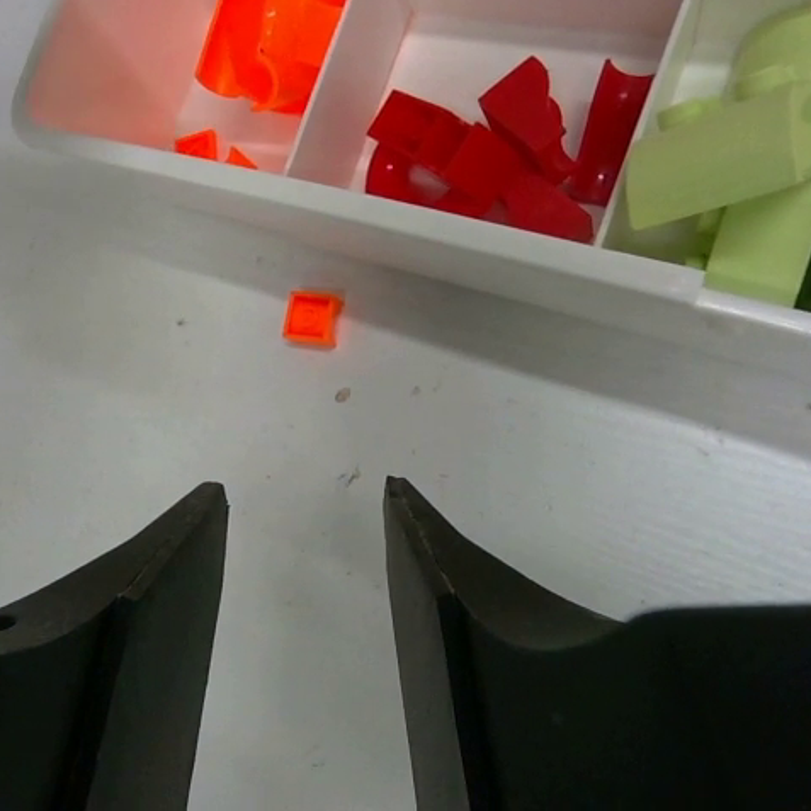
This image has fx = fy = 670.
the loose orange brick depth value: 22 cm
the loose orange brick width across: 2 cm
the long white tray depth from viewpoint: 14 cm
